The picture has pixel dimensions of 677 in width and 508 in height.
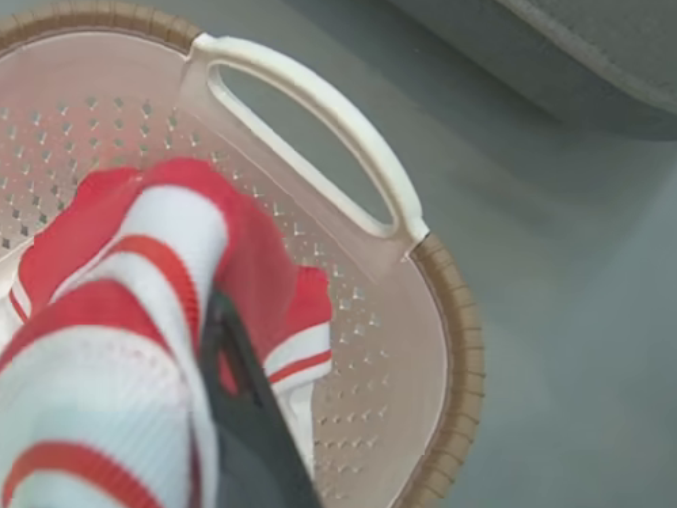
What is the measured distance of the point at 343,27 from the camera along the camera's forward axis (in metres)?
0.489

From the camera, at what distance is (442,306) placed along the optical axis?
0.271 meters

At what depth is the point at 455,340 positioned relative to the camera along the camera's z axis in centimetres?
27.0

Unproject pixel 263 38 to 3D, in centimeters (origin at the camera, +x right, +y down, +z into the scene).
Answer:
(-5.1, -14.8, 46.5)

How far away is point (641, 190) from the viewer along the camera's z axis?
51.1cm

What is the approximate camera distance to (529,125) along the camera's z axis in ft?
1.651

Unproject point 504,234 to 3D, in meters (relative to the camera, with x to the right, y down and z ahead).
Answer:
(0.102, -0.012, 0.467)

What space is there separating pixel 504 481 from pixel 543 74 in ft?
0.744

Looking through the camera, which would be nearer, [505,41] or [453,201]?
[505,41]

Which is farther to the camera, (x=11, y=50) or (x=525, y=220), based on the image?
(x=525, y=220)

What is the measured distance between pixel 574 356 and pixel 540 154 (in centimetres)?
13.8

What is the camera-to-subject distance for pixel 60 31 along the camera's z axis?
0.241m

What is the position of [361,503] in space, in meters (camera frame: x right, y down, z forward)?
(0.009, 0.103, 0.285)

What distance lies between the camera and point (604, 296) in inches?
18.61

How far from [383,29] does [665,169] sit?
0.215 m

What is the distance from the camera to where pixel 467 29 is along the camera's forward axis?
1.314 feet

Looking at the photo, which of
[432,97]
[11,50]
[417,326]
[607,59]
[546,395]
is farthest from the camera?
[432,97]

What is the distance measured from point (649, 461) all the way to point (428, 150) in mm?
228

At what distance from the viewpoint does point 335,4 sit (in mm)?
495

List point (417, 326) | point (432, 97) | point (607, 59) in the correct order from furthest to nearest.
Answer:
point (432, 97)
point (607, 59)
point (417, 326)

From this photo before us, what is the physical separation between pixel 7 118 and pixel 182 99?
0.074 m

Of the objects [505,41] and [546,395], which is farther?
[546,395]
